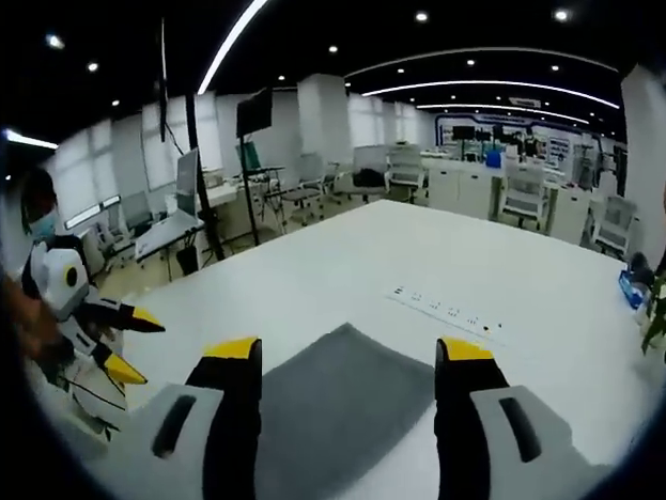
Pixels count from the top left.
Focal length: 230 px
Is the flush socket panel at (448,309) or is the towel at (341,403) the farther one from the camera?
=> The flush socket panel.
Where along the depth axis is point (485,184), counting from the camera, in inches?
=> 76.6 inches.
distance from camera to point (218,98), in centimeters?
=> 345.6 centimeters.
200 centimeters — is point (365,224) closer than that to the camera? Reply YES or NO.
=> YES.
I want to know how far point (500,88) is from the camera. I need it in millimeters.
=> 3288 millimeters.
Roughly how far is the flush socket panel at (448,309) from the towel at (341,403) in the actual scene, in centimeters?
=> 26.4 centimeters.
